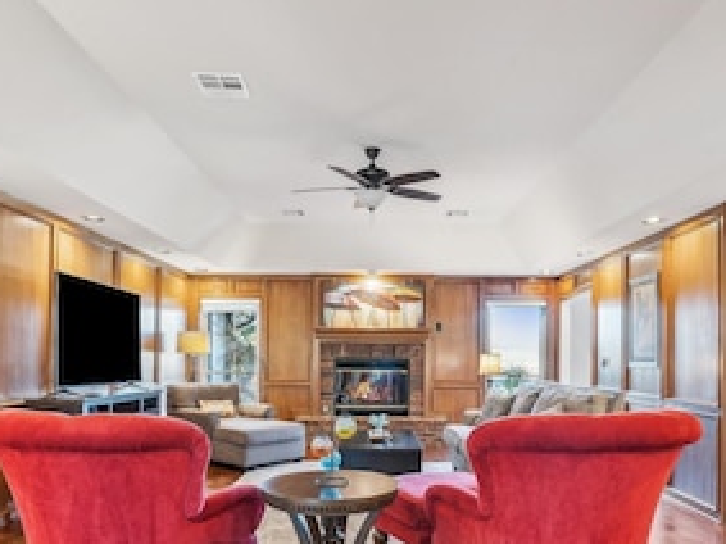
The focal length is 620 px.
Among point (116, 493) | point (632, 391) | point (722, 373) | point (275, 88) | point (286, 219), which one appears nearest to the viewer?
point (116, 493)

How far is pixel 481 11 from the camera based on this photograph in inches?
118

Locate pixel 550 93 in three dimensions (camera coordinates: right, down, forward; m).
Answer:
(1.17, -1.08, 3.99)

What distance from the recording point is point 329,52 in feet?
11.3

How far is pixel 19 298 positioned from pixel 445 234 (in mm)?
5154

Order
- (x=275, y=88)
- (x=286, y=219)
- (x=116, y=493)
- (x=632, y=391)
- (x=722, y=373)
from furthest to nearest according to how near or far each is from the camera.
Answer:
(x=286, y=219)
(x=632, y=391)
(x=722, y=373)
(x=275, y=88)
(x=116, y=493)

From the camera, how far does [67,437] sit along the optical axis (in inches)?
90.7

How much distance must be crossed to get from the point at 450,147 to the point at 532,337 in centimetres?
524

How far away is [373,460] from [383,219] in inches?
145

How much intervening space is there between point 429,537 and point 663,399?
11.7ft

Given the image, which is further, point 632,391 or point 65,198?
point 632,391

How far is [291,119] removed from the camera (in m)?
4.48

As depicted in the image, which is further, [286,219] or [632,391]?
[286,219]

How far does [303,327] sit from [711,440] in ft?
19.2

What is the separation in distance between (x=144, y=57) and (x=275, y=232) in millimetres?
4958

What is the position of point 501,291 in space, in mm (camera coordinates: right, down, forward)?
(2113, 346, 9396)

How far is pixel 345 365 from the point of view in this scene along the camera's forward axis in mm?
9333

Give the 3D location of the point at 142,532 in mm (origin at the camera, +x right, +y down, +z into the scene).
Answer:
(-886, 1059, 2420)

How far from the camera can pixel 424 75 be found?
3732 mm

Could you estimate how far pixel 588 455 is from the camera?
2.37 meters

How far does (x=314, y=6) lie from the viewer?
9.76 feet

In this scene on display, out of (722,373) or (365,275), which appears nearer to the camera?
(722,373)

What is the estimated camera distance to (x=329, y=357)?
9.33m
